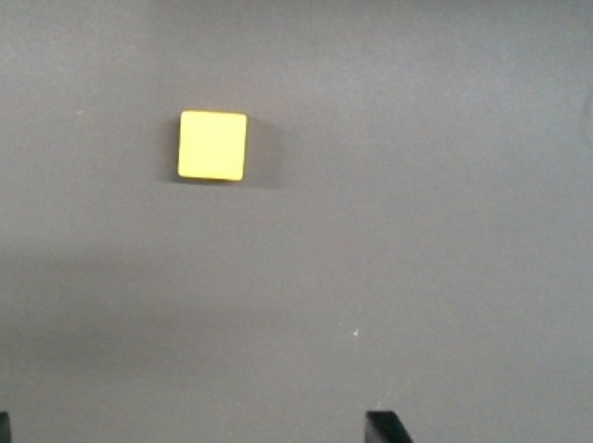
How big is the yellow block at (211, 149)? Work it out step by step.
True size ≈ 5.1 cm
Opposite edges: (210, 177), (214, 112)
Size in the image = sqrt((214 - 210)^2 + (177 - 112)^2) = 65 px
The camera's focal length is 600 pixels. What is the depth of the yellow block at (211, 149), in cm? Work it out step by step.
Distance from the camera = focal length * true size / size in the image = 600 * 5.1 / 65 = 47.1 cm
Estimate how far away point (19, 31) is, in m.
0.505
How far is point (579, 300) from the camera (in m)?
0.532
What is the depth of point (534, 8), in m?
0.490
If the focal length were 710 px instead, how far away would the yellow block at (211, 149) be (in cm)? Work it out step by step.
Distance from the camera = focal length * true size / size in the image = 710 * 5.1 / 65 = 55.7 cm
